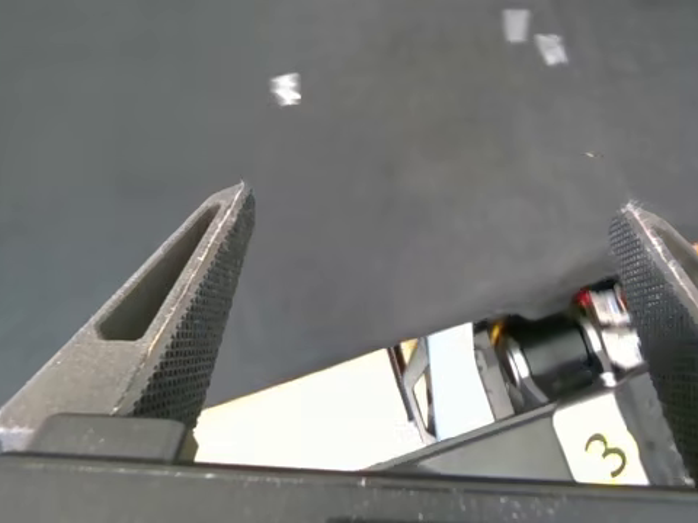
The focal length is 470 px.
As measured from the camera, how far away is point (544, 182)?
1.264 ft

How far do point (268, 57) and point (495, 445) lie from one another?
1.234 ft

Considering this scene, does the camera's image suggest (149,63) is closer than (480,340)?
No

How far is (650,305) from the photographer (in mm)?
96

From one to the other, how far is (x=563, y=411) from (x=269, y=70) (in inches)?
14.70

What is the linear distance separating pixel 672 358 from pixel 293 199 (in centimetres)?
34.3

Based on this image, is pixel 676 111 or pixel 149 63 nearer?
pixel 676 111

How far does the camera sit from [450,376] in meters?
0.384

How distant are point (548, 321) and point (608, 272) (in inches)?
2.57

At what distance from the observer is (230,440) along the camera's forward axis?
0.400m

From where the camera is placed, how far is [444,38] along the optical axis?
404 mm

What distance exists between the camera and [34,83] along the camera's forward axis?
436 millimetres

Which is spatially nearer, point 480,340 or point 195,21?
point 480,340

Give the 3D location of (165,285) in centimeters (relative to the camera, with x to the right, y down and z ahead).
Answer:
(-3.6, 0.5, 9.5)

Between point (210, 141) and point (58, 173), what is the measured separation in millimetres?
135

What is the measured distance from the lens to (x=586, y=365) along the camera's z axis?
37.2 cm

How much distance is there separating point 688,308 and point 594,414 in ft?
1.010

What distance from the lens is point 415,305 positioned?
1.272 ft

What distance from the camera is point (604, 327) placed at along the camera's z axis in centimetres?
37.6

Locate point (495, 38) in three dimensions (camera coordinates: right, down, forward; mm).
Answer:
(129, -196, 400)

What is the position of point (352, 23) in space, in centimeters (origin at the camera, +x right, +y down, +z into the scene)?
(0.4, -21.0, 41.3)
